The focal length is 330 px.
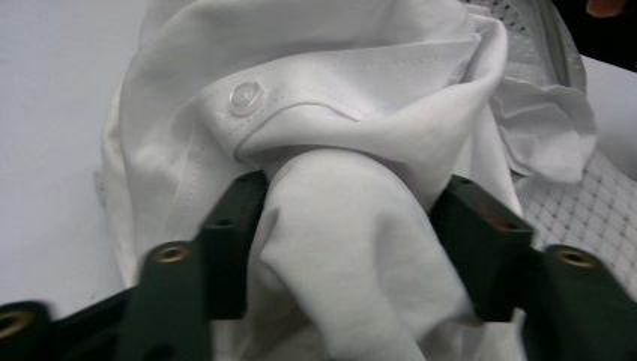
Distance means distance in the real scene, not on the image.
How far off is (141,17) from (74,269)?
0.259m

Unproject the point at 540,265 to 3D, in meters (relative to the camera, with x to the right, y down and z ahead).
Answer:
(0.044, 0.017, 0.064)

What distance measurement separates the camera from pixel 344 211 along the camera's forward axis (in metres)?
0.065

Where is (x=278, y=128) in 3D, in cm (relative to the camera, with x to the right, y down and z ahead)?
(-0.9, -1.2, 7.4)

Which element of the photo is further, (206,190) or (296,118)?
(206,190)

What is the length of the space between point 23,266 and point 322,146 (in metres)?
0.151

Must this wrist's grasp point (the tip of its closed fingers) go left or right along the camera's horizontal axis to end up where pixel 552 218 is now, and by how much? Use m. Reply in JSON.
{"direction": "right", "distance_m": 0.116}

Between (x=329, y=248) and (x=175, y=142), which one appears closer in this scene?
(x=329, y=248)

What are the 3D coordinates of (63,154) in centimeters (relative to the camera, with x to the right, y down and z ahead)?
(-14.4, -1.5, 18.3)

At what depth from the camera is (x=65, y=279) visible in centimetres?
13.7

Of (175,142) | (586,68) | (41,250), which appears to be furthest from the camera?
(586,68)

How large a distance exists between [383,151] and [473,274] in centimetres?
3.5

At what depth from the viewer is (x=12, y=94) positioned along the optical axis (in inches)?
8.40

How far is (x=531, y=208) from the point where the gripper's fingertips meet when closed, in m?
0.124

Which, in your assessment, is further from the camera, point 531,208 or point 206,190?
point 531,208

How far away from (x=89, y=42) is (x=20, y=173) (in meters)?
0.147

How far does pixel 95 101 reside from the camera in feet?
0.708

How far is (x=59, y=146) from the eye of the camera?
0.612 ft

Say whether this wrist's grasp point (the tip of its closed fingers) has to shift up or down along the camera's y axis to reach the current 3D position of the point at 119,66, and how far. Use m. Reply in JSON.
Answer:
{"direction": "up", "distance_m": 0.094}

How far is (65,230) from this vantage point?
0.498ft

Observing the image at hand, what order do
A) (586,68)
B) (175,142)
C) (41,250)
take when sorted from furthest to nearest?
(586,68)
(41,250)
(175,142)

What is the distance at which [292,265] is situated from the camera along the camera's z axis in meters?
0.063

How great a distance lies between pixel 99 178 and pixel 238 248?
143 mm

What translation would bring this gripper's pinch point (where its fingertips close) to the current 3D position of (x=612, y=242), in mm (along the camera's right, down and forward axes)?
(146, 25, 58)

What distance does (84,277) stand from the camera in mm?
138

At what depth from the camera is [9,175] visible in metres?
0.170
